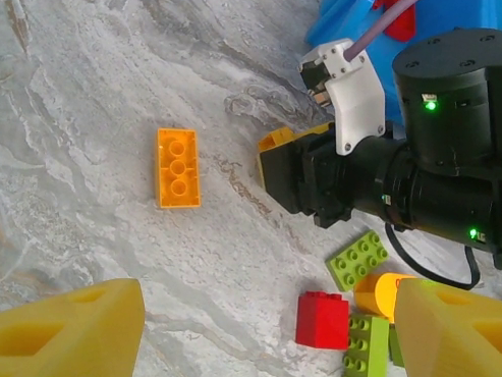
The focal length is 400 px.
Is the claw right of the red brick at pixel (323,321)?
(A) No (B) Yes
(A)
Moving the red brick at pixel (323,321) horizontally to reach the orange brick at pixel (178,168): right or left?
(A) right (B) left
(B)
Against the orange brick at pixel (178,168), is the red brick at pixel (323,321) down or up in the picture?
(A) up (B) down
(B)
